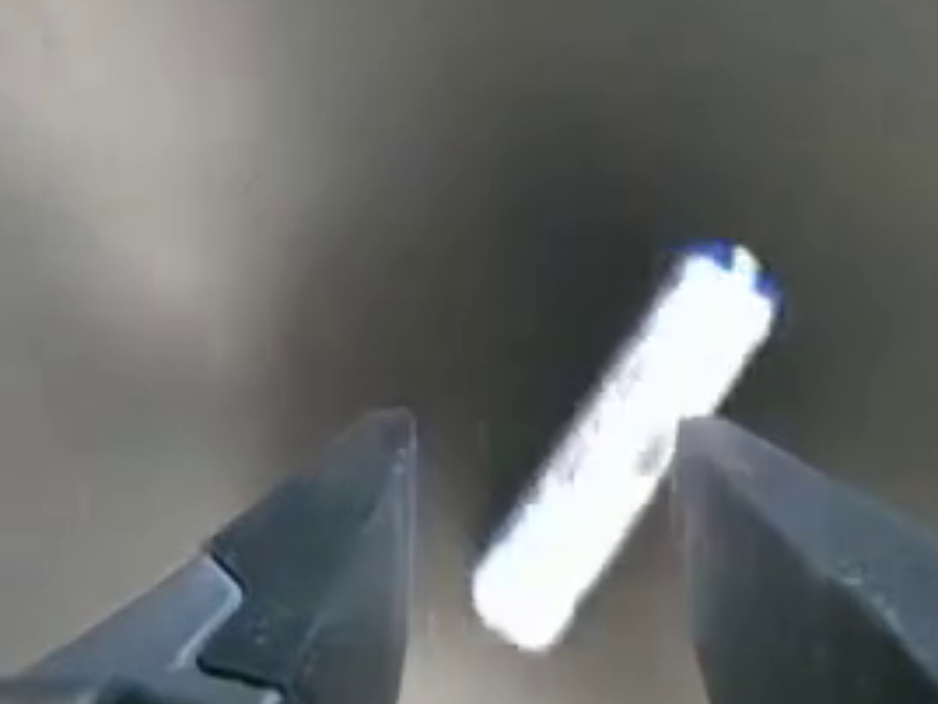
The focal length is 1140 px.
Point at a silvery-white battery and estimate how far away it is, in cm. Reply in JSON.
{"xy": [701, 330], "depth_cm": 11.1}
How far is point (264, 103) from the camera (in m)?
0.111
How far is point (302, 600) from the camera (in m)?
0.068
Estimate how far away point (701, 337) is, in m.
0.111
